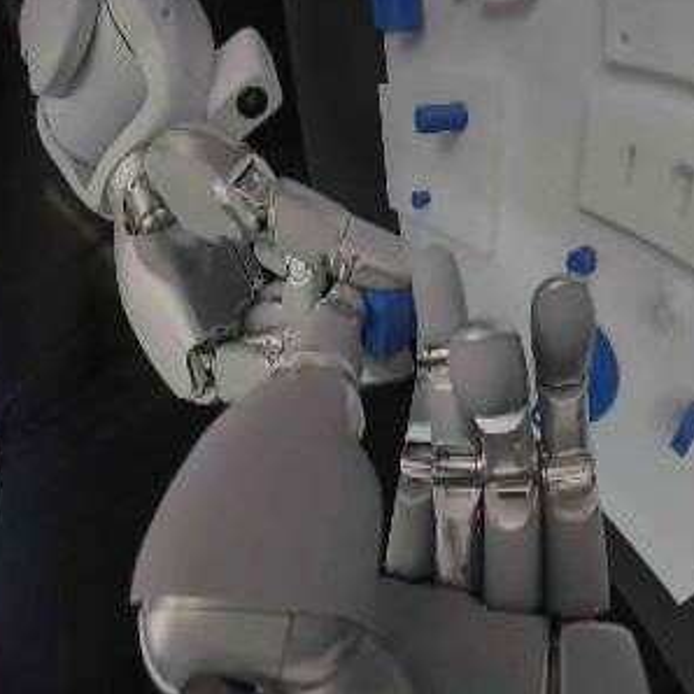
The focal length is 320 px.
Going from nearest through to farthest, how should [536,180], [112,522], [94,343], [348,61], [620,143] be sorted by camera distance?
[620,143] < [536,180] < [348,61] < [112,522] < [94,343]

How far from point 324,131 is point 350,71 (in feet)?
0.38

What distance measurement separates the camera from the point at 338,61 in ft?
1.14

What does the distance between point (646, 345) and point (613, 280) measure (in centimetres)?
3.4

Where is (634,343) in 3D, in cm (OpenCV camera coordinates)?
(15.7, -0.7, 13.2)

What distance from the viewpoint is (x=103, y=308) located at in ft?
3.10

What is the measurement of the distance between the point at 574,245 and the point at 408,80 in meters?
0.17

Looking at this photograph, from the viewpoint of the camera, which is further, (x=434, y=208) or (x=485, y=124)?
(x=434, y=208)

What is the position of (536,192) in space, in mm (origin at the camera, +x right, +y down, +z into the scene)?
(114, -81, 169)

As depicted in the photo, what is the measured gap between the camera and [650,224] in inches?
4.09

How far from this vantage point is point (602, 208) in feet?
0.42

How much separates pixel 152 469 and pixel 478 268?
768 millimetres

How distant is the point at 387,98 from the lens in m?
0.26

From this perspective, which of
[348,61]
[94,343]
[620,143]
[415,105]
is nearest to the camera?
[620,143]

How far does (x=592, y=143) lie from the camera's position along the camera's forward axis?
123 millimetres

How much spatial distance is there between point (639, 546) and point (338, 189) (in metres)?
0.48

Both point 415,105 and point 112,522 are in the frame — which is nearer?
point 415,105

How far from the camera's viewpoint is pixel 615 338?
143 millimetres

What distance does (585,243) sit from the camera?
14.8 cm

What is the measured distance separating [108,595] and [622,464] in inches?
33.42

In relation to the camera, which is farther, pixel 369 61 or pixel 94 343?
pixel 94 343

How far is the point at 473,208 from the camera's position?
21.5cm

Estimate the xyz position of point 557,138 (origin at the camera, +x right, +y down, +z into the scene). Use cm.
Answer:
(11.4, -9.9, 14.3)
